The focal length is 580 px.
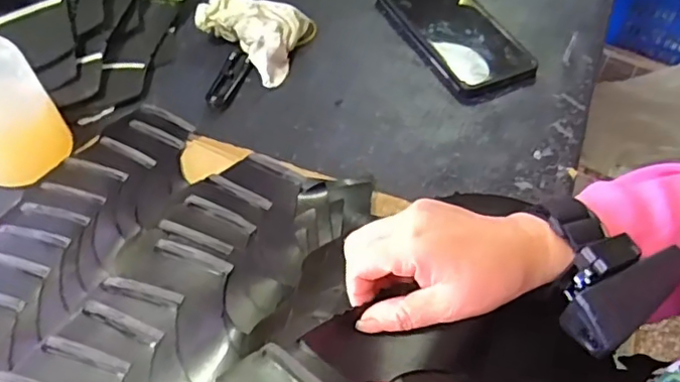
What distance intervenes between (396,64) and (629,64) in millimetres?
991

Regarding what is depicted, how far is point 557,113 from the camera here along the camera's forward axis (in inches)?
18.22

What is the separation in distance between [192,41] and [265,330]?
302mm

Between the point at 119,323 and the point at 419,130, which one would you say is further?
the point at 419,130

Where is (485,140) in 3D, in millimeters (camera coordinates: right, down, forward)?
(114, -39, 447)

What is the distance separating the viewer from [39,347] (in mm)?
329

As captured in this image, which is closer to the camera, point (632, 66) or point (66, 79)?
point (66, 79)

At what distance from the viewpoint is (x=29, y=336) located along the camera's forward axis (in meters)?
0.334

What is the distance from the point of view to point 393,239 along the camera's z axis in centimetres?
31.1

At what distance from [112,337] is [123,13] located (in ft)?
0.972

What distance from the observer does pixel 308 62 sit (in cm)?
51.1

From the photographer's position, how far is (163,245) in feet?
1.195

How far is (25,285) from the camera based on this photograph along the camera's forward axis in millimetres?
353

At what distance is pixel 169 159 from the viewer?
1.367 ft

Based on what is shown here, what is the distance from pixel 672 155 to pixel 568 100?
97.4cm

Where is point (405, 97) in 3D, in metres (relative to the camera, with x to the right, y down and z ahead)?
(0.055, -0.079, 0.484)

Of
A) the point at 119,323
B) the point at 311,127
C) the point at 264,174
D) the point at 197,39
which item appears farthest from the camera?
the point at 197,39

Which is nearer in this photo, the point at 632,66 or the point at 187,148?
the point at 187,148

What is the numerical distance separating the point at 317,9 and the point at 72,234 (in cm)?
29.7

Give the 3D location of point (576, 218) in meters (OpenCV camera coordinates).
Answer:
(0.135, 0.015, 0.322)

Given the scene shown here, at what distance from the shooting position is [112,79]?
1.577 ft

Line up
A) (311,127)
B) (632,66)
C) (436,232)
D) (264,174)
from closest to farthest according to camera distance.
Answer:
(436,232) < (264,174) < (311,127) < (632,66)

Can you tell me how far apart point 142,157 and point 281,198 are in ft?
0.351
